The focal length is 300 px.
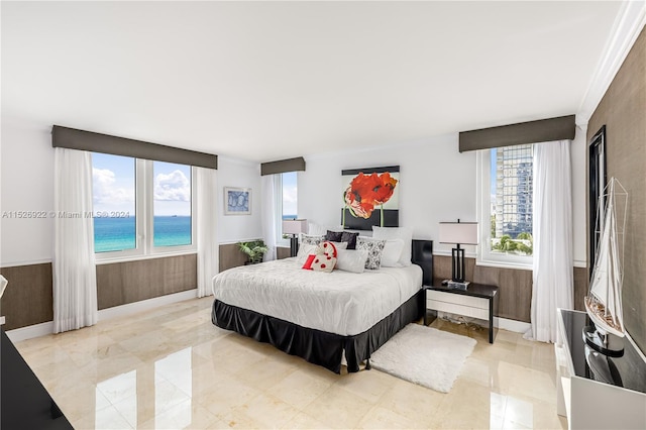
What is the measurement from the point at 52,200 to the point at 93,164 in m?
0.66

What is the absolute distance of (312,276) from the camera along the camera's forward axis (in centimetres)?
344

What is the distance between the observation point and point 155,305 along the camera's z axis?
15.1ft

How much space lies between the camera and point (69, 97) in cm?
270

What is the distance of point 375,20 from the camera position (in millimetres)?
1640

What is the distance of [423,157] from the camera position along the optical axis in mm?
4328

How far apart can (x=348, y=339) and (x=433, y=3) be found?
2.45m

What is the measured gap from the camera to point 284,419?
211 centimetres

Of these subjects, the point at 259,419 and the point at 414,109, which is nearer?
the point at 259,419

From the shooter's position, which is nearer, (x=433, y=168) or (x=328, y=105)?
(x=328, y=105)

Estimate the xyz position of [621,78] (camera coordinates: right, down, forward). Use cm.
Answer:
(194, -89, 195)

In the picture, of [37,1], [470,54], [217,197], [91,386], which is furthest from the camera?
[217,197]

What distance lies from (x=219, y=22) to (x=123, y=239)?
149 inches

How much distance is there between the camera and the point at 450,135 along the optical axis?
4062 mm

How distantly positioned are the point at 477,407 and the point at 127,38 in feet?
11.2

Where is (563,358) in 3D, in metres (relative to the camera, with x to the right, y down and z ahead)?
(1.66, 0.99, 2.08)

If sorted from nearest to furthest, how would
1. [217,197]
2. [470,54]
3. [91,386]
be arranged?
[470,54] → [91,386] → [217,197]

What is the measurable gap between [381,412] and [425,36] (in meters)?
2.53

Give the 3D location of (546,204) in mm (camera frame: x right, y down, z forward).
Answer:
(2477, -117, 3336)

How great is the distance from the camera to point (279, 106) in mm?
2971

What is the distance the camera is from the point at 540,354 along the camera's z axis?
3.05 m

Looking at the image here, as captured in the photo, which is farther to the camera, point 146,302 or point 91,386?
point 146,302

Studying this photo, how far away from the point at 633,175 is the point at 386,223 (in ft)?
9.85
